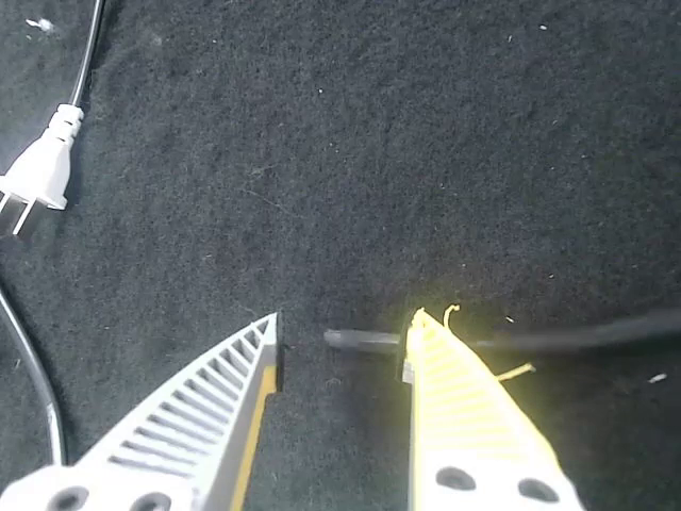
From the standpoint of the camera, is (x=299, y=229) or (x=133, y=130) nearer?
(x=299, y=229)

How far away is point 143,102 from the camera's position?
0.180 metres

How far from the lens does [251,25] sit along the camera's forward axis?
17.7 cm

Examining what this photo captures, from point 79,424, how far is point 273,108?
0.124 metres

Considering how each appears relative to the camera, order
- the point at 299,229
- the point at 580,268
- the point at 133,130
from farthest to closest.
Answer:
the point at 133,130 → the point at 299,229 → the point at 580,268

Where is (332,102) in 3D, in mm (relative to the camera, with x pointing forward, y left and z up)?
(163, -1, 49)

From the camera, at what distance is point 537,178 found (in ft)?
0.471

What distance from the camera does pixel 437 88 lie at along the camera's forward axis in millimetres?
156

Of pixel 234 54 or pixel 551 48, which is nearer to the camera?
pixel 551 48

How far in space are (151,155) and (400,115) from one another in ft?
0.292

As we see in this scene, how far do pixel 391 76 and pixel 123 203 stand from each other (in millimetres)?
103

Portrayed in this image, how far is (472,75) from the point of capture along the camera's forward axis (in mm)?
154

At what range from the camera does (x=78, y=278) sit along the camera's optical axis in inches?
6.73

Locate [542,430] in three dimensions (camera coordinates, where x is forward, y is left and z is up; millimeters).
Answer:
(130, -57, -49)

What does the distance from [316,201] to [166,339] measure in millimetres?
67

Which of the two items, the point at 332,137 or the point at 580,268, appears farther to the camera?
the point at 332,137

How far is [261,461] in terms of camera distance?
145 millimetres

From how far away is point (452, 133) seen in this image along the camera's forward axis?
0.498 feet

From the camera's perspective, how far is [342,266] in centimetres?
15.1

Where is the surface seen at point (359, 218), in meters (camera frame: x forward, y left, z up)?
(0.153, -0.010, 0.009)

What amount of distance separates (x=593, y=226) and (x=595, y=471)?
0.065 metres

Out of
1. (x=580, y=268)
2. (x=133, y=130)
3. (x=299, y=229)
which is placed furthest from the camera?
(x=133, y=130)
